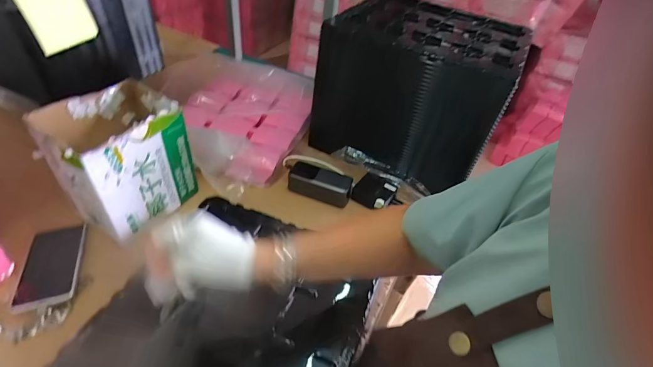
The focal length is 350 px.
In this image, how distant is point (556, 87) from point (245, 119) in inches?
81.18

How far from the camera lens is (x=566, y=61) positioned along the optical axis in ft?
6.852

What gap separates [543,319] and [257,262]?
276mm

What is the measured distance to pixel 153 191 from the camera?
62.4 centimetres

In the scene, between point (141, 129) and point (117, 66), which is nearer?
point (141, 129)

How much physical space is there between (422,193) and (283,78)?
1.542ft

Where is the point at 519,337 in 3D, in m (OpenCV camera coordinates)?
(0.133, 0.106, 0.244)

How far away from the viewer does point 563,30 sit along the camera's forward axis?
75.01 inches

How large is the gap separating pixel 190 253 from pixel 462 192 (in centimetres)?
29.6

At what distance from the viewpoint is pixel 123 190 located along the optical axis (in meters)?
0.561

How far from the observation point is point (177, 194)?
0.679 metres

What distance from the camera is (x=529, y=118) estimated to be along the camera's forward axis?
81.49 inches

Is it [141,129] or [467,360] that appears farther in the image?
[141,129]

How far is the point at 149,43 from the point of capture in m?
1.006

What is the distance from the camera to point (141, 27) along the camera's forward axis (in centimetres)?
96.3

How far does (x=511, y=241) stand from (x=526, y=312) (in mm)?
54

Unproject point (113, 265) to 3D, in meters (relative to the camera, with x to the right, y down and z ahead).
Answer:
(-0.356, 0.137, 0.591)

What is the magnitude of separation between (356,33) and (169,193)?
0.469 meters

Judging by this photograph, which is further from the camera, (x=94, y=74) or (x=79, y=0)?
(x=94, y=74)

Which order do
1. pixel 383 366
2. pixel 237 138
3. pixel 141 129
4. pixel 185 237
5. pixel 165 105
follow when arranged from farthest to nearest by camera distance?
pixel 237 138
pixel 165 105
pixel 141 129
pixel 185 237
pixel 383 366

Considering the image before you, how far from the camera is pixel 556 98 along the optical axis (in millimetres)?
2099

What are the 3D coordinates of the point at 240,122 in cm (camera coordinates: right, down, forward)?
(-20.7, -14.7, 85.0)

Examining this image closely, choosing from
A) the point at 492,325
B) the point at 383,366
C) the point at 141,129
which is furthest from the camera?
the point at 141,129
